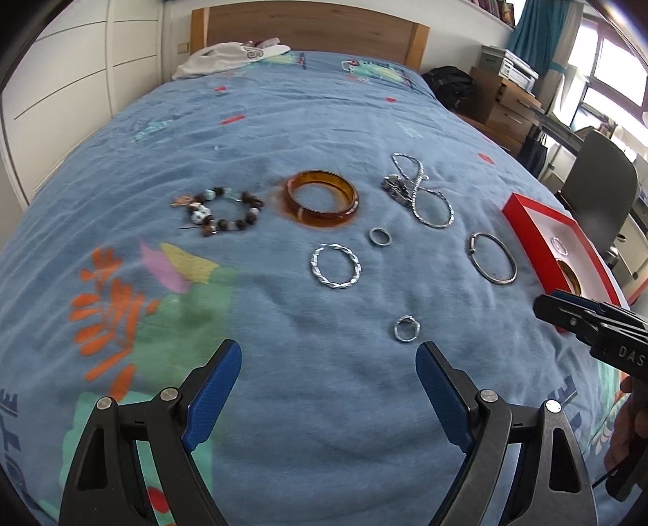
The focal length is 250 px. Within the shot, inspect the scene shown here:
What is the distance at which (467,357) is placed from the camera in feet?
0.517

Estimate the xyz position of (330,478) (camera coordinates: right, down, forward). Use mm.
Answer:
(3, 119, 102)

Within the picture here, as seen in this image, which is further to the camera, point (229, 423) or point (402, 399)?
point (402, 399)

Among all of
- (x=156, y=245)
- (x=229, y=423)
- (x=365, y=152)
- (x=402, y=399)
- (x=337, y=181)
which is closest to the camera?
(x=229, y=423)

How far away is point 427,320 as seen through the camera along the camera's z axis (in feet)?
0.578

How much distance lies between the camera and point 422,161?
34.7 centimetres

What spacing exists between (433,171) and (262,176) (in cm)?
24.4

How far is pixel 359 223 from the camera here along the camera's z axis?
23.4 cm

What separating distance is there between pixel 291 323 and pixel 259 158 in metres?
0.206

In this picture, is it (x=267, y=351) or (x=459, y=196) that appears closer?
(x=267, y=351)

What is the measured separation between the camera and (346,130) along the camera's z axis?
379mm

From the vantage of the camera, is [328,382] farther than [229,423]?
Yes

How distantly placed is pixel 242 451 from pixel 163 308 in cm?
11.2

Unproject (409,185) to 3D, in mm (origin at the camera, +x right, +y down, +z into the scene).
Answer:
(105, -97, 290)

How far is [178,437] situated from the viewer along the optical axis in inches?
1.91

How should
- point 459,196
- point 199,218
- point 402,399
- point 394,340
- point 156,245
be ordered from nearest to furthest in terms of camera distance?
point 402,399 < point 394,340 < point 156,245 < point 199,218 < point 459,196

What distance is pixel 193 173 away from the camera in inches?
9.94

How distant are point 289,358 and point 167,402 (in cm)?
9.4

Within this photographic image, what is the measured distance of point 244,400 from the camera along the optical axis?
0.417 ft

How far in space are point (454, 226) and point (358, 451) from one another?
236 millimetres

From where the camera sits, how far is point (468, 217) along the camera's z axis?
0.864 ft

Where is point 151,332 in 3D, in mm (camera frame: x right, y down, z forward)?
(-121, 47, 142)

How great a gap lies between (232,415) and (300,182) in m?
0.222
